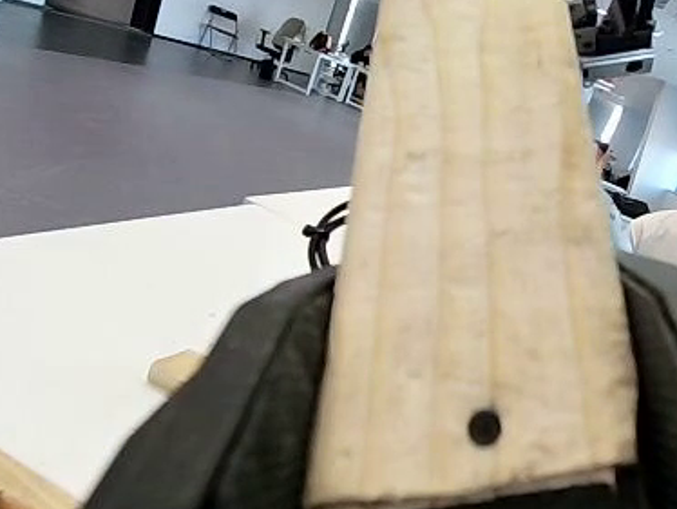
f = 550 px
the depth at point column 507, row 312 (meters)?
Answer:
0.069 m
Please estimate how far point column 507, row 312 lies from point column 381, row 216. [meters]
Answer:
0.024 m
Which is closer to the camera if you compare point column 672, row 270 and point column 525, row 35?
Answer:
Point column 672, row 270
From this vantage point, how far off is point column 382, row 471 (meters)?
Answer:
0.066 m
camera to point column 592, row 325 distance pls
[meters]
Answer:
0.066 m
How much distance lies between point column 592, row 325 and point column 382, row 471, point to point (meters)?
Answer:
0.032 m
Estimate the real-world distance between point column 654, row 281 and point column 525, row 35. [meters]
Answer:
0.049 m
